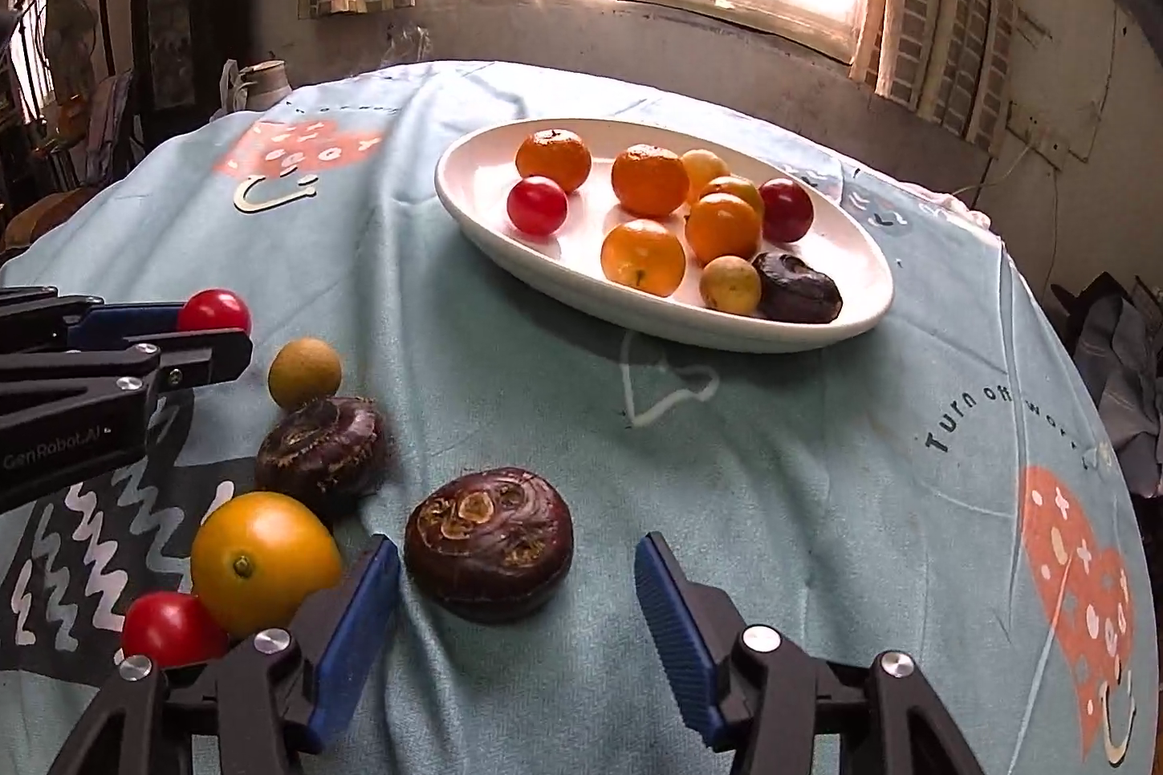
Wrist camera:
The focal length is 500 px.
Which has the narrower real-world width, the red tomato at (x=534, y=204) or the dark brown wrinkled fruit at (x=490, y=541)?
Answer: red tomato
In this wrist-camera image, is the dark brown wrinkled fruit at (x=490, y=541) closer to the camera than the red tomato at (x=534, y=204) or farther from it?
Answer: closer
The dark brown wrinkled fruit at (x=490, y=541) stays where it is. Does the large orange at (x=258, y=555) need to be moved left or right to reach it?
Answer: right
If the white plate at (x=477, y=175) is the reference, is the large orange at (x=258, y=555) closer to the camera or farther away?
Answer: closer
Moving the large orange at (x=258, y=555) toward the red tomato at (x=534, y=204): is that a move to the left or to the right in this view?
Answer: right
